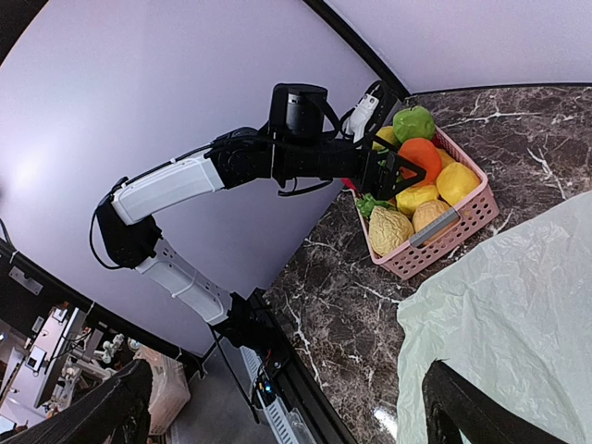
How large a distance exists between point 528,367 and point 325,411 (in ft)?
1.085

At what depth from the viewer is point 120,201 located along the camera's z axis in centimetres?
42.6

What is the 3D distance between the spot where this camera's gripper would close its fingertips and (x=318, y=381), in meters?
0.466

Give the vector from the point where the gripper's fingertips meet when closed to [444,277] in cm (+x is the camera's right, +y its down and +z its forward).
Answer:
(18.2, 1.1, 24.1)

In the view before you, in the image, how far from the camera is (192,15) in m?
0.642

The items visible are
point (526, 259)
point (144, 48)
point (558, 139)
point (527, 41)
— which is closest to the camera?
point (526, 259)

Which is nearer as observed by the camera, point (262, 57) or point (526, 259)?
point (526, 259)

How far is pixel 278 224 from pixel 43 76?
726 millimetres

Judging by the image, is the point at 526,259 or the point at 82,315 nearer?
the point at 526,259

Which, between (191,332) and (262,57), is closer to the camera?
(262,57)

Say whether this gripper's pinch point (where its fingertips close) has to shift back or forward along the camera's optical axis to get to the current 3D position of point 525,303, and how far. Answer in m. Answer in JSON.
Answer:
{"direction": "forward", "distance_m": 0.167}

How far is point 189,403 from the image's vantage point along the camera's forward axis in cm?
76.7

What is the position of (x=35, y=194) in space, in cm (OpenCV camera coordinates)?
(-61.5, -6.8, 60.2)

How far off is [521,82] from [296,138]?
1.750 feet

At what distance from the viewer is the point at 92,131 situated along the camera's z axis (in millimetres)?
627

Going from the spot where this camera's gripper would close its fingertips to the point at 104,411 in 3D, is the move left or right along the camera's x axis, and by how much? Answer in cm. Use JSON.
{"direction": "left", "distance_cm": 4.8}

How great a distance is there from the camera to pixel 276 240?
2.792 ft

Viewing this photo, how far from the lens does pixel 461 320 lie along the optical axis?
0.305 metres

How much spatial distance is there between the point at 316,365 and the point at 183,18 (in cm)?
82.2

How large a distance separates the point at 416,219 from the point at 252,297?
54.0 centimetres

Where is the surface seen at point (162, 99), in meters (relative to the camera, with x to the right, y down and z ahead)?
(-0.296, -0.291, 0.671)

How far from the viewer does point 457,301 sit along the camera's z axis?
0.319m

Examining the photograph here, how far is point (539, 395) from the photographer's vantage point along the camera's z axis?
7.43 inches

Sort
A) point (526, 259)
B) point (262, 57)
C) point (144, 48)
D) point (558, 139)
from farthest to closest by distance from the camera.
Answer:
point (262, 57)
point (144, 48)
point (558, 139)
point (526, 259)

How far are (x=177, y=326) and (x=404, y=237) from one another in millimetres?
660

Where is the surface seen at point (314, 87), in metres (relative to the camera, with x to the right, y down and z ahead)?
(0.033, -0.169, 0.371)

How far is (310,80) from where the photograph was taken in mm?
788
